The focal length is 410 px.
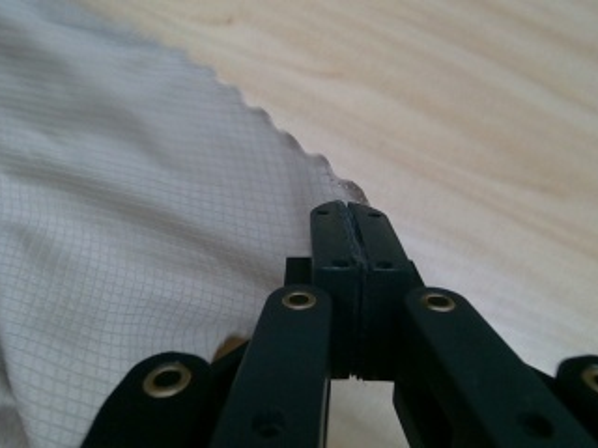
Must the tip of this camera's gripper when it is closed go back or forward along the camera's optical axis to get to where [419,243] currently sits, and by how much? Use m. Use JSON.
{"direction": "forward", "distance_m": 0.045}

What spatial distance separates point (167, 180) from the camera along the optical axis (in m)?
0.144

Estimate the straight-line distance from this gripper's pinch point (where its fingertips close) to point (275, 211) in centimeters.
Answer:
3.3

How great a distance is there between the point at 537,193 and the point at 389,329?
0.131 meters

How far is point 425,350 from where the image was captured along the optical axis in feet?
0.201

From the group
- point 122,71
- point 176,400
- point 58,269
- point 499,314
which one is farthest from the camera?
point 122,71

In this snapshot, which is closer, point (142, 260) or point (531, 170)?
point (142, 260)

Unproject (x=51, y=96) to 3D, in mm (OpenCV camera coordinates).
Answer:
(-99, -51, 164)

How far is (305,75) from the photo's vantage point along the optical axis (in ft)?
0.634

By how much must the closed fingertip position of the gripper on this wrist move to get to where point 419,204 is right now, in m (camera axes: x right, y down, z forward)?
(0.037, -0.015, 0.053)

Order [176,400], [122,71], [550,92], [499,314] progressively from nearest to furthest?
1. [176,400]
2. [499,314]
3. [122,71]
4. [550,92]

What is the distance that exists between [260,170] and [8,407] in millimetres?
97

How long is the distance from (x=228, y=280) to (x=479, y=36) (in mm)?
187

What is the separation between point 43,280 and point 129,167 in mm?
49

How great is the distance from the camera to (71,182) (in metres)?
0.144

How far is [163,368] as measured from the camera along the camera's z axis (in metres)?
0.061

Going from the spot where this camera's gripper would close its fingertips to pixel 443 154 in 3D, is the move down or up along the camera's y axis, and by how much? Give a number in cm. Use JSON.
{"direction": "up", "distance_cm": 3.7}

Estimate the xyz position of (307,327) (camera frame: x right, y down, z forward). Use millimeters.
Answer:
(1, 16, 62)

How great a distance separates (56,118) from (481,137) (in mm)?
178

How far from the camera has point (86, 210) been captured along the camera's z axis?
5.42 inches

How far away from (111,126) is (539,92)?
0.196 m

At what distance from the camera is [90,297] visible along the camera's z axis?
0.380 feet

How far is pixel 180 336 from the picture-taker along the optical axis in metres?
0.109

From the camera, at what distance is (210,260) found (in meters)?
0.129

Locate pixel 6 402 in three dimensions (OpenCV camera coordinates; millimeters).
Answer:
(-72, 44, 101)

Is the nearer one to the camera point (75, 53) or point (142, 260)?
point (142, 260)

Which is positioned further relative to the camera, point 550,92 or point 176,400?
point 550,92
